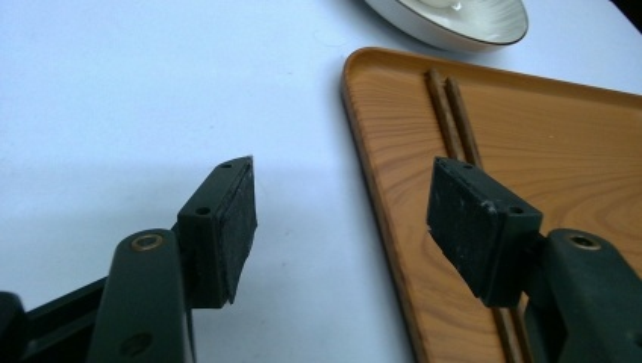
Q1. Which one is closer to the lens, the chopsticks near (455, 120) or point (90, 198), in this image?
A1. point (90, 198)

Q2. Point (350, 32) — depth? Answer in mm. No need to be exact.
A2. around 227 mm

Q3. which of point (588, 247) and point (82, 285) does the camera see from farther away
A3. point (82, 285)

